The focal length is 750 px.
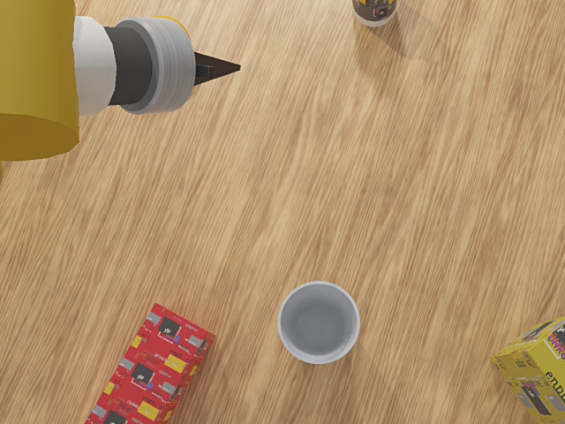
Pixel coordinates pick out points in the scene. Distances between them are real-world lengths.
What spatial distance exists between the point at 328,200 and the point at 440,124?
0.571 ft

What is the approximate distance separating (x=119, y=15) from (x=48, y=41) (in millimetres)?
502

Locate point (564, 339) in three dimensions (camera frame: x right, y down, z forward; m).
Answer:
(0.271, 0.123, 0.708)

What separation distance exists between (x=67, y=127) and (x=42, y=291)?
0.448 m

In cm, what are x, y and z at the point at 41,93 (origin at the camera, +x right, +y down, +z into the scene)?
(-16.5, -8.1, 51.8)

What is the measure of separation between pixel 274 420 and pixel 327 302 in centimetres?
15.1

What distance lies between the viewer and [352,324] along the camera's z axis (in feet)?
2.735

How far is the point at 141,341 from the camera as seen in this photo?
0.844 metres

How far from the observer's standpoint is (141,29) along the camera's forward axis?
624mm

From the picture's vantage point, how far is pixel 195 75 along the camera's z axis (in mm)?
649

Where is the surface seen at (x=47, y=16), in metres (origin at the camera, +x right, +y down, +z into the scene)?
(-0.166, -0.139, 0.536)

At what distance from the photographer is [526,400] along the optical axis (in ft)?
2.731

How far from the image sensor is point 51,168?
0.966 meters

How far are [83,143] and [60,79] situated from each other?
1.469 feet

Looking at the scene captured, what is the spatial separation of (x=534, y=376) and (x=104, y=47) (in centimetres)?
51.2

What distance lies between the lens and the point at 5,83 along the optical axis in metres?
0.506

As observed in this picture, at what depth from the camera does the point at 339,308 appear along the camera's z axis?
878mm

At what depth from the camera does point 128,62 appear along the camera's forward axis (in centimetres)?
60.2
